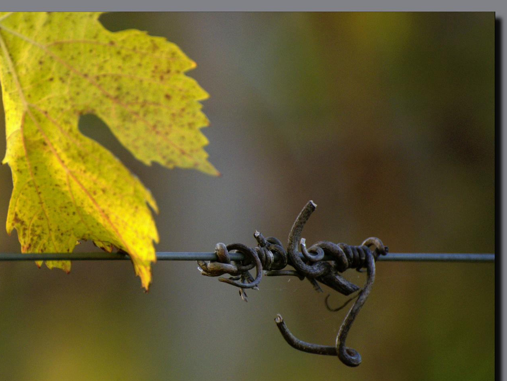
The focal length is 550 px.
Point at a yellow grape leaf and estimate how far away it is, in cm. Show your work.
Pixel: (73, 159)
Endpoints: (79, 12), (142, 286)
Size in the image = √((142 − 79)² + (286 − 12)²) = 281 px
Physical size ≈ 8.2 cm
Depth = focal length × physical size / size in the image = 550 × 8.2 / 281 = 16.0 cm
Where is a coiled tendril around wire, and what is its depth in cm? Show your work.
Pixel: (304, 267)
Endpoints: (215, 246), (366, 295)
Size in the image = √((366 − 215)² + (295 − 246)²) = 159 px
Physical size ≈ 5.3 cm
Depth = focal length × physical size / size in the image = 550 × 5.3 / 159 = 18.3 cm
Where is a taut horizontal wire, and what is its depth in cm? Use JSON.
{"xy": [162, 256], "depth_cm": 17.8}
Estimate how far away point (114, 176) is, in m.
0.159
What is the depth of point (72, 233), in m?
0.184
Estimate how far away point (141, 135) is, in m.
0.154
